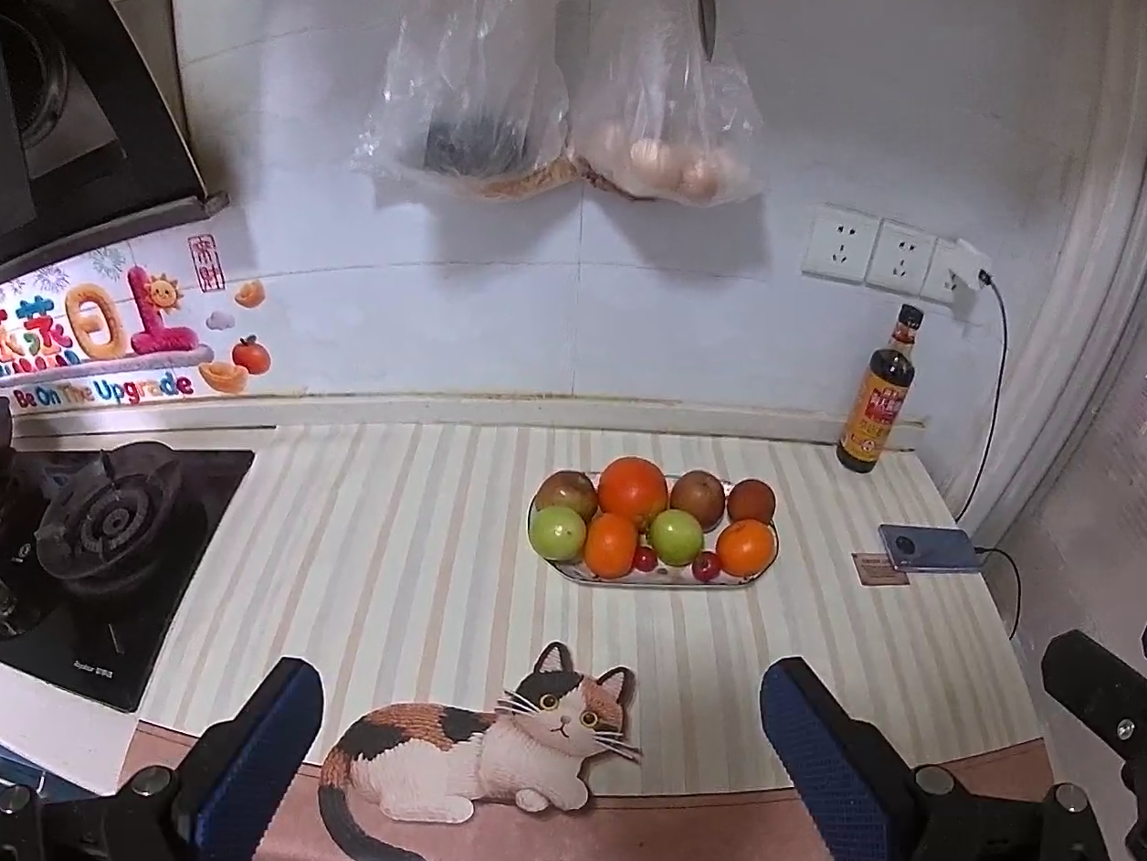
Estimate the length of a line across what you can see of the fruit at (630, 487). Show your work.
True span ~ 7.6 cm
Opposite edges: (601, 472), (666, 507)
Apparent span = sqrt((666 - 601)**2 + (507 - 472)**2) = 74 px
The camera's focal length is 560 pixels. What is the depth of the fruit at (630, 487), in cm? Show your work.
Depth = focal length * true span / apparent span = 560 * 7.6 / 74 = 57.5 cm
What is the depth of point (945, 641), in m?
0.503
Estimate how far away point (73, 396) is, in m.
0.724
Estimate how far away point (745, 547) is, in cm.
53.4
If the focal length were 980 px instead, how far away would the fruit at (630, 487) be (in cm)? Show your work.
Depth = focal length * true span / apparent span = 980 * 7.6 / 74 = 100.6 cm
